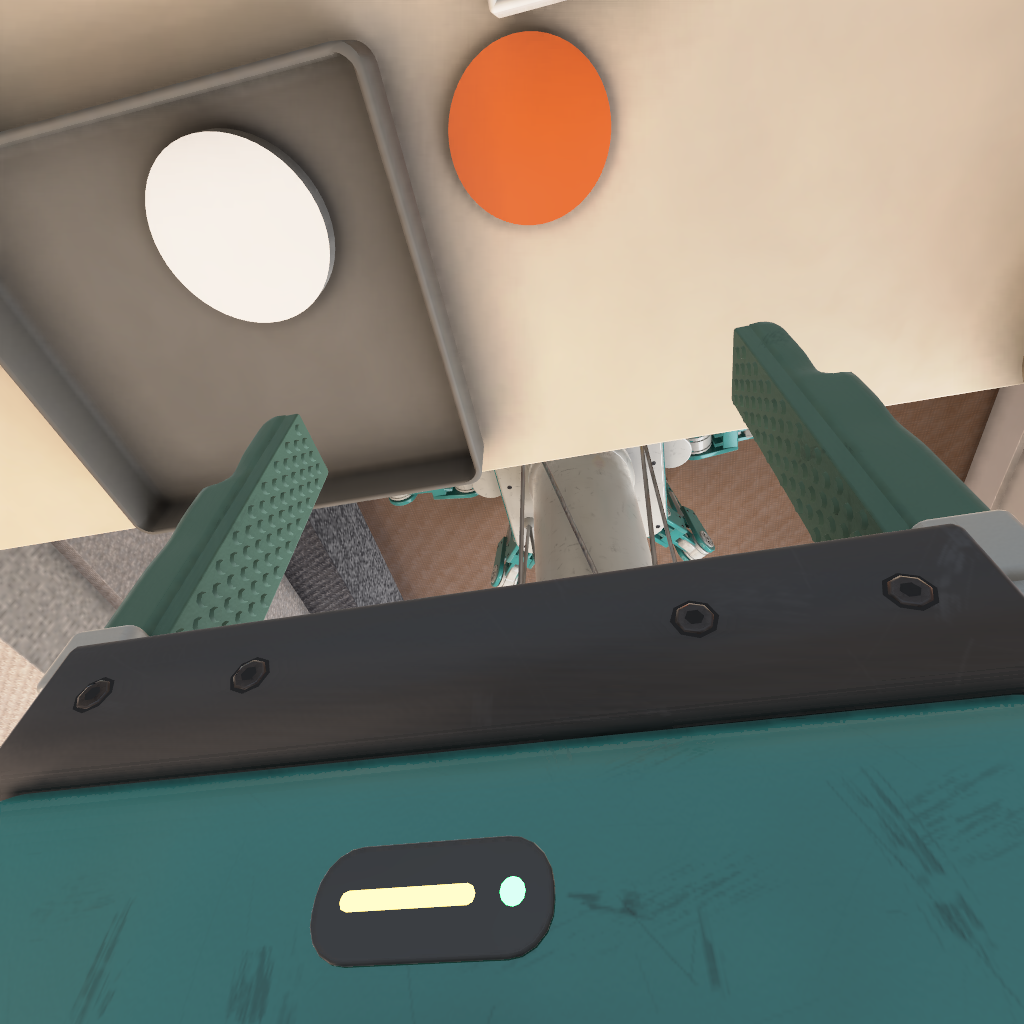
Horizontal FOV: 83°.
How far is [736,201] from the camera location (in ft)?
0.96

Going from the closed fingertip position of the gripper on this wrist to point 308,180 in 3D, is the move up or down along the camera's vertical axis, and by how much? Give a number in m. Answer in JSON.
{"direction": "up", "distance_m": 0.132}

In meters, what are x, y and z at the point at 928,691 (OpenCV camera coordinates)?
(0.036, 0.015, 0.049)

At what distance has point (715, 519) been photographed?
144.7 centimetres

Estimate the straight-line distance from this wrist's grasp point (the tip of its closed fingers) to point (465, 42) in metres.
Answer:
0.21

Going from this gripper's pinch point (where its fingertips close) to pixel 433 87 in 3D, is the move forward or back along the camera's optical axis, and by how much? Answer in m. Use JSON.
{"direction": "forward", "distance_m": 0.113}

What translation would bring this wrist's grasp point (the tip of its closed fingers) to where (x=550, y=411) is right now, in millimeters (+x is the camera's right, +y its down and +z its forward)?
(25, -37, 221)

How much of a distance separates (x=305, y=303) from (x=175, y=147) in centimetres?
8.3

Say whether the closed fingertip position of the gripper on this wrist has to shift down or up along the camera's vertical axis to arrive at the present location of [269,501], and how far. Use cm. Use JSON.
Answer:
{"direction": "down", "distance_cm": 2.5}

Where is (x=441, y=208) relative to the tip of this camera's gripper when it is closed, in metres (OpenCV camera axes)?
(-0.036, -0.129, 0.145)

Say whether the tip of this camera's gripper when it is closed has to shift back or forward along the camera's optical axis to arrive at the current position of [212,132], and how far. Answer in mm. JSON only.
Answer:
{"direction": "forward", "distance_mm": 108}

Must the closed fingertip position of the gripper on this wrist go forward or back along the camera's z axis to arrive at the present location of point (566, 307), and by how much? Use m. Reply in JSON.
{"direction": "forward", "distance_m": 0.178}

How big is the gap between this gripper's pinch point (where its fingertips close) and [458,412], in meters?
0.18

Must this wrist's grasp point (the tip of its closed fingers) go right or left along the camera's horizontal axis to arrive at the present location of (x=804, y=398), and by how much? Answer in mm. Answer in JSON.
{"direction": "right", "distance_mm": 55}

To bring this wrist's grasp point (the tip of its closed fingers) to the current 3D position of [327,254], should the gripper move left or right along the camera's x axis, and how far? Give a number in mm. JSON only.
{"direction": "left", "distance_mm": 94}

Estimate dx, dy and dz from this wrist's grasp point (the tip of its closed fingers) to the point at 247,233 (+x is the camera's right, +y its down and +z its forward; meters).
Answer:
(-0.132, -0.111, 0.135)

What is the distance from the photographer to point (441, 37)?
25.2cm

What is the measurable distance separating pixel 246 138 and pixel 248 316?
85 millimetres

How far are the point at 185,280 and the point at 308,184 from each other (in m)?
0.09

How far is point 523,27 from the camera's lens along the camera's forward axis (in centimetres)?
24.9
